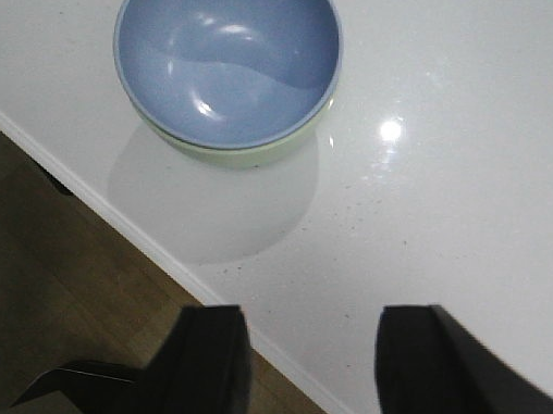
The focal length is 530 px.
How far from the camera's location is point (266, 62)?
374mm

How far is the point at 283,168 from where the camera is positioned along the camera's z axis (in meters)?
0.365

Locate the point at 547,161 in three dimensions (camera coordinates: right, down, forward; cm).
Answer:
(18.4, -3.1, 35.9)

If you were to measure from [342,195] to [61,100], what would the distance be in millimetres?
213

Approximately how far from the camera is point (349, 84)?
392 millimetres

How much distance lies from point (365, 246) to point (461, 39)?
0.611 feet

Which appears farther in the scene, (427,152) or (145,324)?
(145,324)

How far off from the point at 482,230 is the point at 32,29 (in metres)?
0.362

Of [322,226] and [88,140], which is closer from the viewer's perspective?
[322,226]

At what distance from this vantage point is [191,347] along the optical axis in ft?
0.316

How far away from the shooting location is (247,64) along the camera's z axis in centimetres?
37.4

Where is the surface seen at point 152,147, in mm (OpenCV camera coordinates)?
(-85, -41, 376)

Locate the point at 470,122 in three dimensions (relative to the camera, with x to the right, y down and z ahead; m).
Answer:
(0.137, -0.060, 0.374)

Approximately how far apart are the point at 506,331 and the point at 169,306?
2.834ft

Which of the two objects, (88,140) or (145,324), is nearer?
(88,140)

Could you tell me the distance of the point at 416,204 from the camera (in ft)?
1.150

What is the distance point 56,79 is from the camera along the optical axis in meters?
0.401

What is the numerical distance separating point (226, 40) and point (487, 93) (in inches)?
7.49

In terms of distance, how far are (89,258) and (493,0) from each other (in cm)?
95.6

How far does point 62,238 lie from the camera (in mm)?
1166

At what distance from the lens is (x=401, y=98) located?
1.262 feet

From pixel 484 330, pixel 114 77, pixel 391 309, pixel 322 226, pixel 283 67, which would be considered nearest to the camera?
pixel 391 309

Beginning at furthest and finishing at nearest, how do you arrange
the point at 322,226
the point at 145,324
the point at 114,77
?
the point at 145,324, the point at 114,77, the point at 322,226
